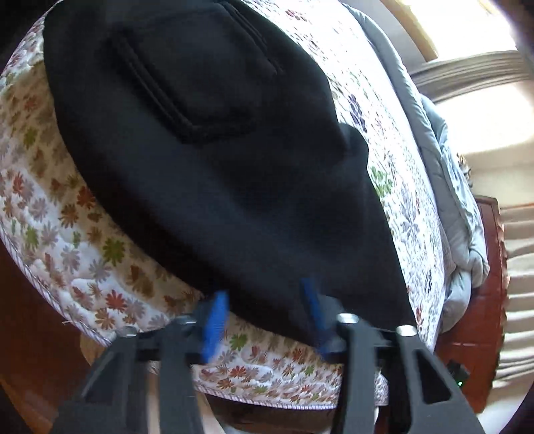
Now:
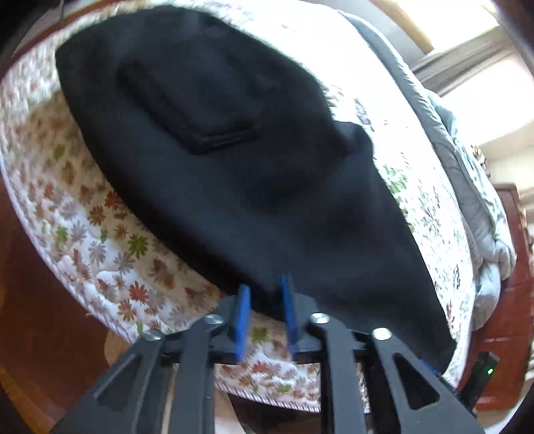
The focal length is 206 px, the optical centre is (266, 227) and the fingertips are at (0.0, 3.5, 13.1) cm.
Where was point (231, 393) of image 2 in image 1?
[209, 394]
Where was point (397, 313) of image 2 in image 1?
[373, 316]
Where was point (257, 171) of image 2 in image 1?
[250, 166]
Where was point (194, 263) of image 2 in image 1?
[176, 269]
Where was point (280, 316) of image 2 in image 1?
[262, 323]
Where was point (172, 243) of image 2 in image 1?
[152, 247]
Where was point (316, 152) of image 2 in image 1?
[312, 149]
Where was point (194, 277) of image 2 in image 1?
[174, 284]
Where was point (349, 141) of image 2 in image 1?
[345, 140]
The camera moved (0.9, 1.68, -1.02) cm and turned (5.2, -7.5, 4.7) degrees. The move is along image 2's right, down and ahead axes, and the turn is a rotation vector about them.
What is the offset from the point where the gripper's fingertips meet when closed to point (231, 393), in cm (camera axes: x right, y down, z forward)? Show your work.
Match in image 1: (209, 394)
Lens distortion: too large to triangulate
Depth by eye ≈ 11.9 cm
Right of the camera ≈ -2.8 cm
Down from the camera ≈ 12.9 cm
Offset = (right, down, depth) − fingertips = (-2.8, 12.9, 11.9) − (0.0, 3.5, 13.1) = (-2.8, 9.4, -1.2) cm
Would closing now pinch that exact spot? no
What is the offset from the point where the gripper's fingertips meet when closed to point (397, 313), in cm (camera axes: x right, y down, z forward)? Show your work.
Match in image 1: (373, 316)
Lens distortion: too large to triangulate
Depth by eye ≈ 20.4 cm
Right of the camera ≈ 16.5 cm
Down from the camera ≈ 10.9 cm
Offset = (right, down, depth) − fingertips = (16.5, 10.9, 20.4) − (0.0, 3.5, 13.1) = (16.5, 7.4, 7.3) cm
Would closing now pinch that exact spot? no
